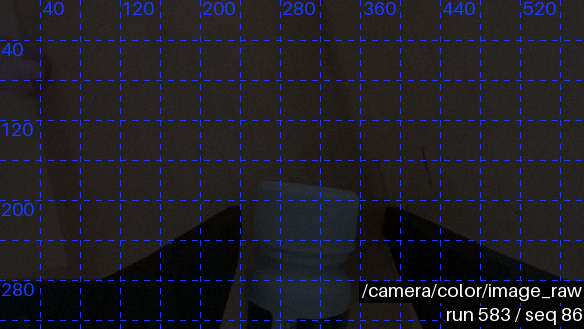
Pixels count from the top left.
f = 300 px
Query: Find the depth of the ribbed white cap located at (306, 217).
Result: ~3.3 inches.
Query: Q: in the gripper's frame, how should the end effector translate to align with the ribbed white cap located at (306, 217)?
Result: 0.2 inches left, then 0.5 inches up.
